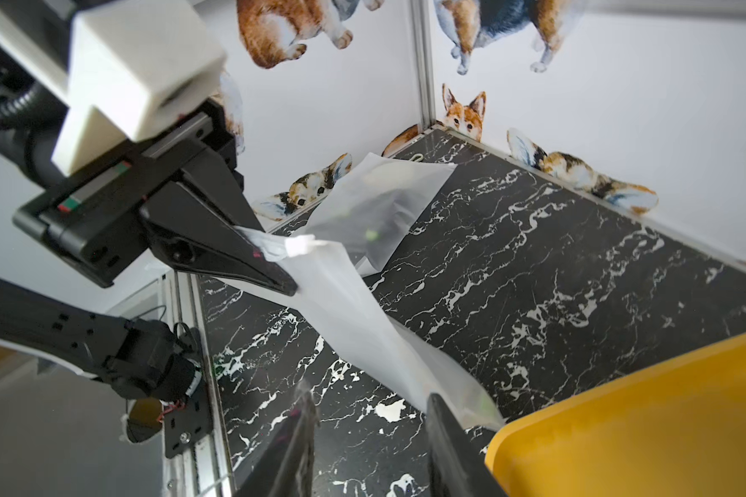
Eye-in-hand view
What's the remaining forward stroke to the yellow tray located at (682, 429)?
approximately 12.6 cm

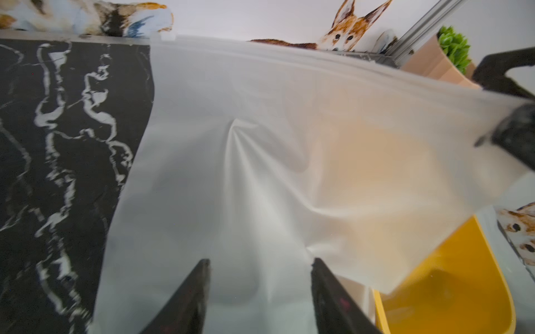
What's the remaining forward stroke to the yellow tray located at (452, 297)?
approximately 10.2 cm

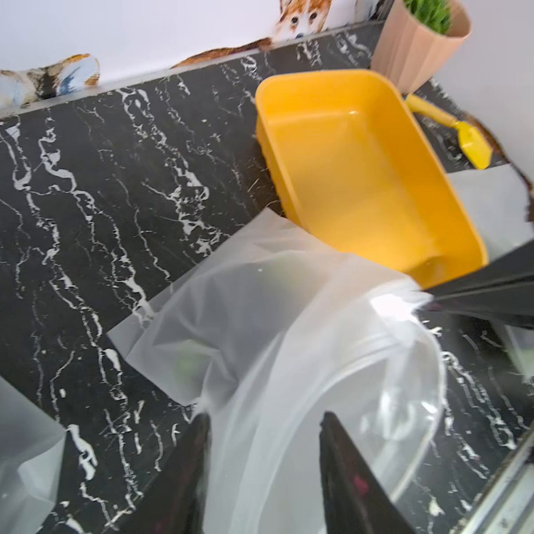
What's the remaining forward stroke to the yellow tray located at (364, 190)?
approximately 41.2 cm

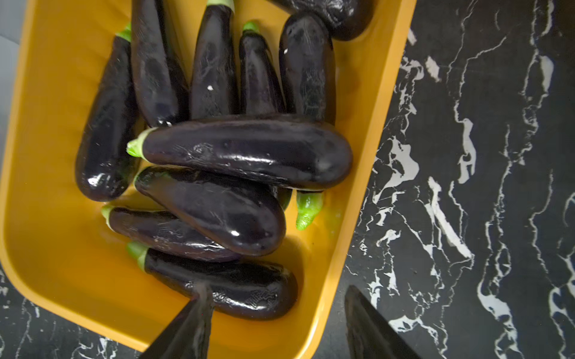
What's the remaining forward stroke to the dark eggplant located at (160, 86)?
approximately 11.7 cm

